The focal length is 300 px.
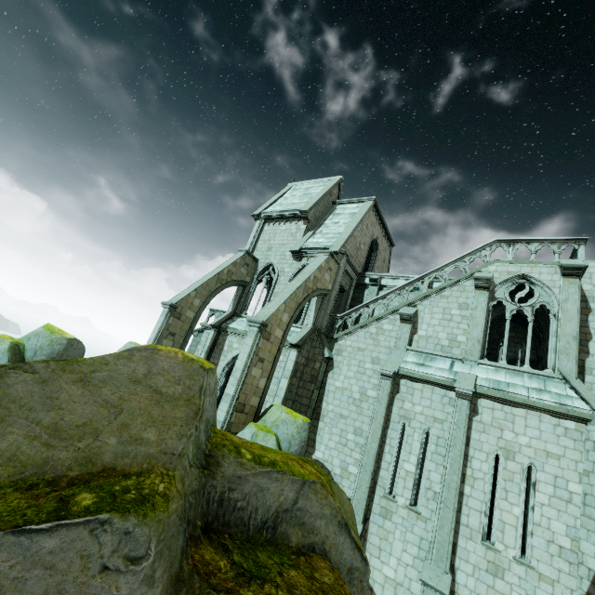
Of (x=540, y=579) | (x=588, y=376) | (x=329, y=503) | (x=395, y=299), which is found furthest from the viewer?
(x=395, y=299)

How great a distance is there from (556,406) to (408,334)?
6.12 meters

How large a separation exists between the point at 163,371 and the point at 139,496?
80.1 inches

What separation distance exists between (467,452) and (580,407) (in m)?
4.12

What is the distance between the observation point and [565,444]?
34.0ft

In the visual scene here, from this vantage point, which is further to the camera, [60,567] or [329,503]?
[329,503]

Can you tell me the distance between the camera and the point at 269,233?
23.6 meters

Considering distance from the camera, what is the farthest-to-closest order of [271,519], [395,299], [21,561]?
[395,299], [271,519], [21,561]

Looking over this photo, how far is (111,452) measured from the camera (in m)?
4.31

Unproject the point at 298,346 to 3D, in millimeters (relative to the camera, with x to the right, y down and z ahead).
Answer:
(76, 2671, 16281)

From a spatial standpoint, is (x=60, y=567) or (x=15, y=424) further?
(x=15, y=424)

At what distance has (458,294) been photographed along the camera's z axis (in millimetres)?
15234

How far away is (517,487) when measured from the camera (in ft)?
34.4

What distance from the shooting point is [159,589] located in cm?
343

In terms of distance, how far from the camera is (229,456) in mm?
5590

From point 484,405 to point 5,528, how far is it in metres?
13.9

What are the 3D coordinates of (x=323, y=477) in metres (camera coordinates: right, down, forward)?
(0.59, 4.18, 6.91)

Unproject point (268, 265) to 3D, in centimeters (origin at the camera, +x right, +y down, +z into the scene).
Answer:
(-217, -237, 2202)

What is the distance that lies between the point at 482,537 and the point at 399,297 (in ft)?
40.4

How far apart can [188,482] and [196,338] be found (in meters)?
19.0

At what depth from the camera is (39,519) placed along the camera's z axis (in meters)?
3.15

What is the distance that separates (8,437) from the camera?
3.98 metres

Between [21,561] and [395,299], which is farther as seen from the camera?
[395,299]
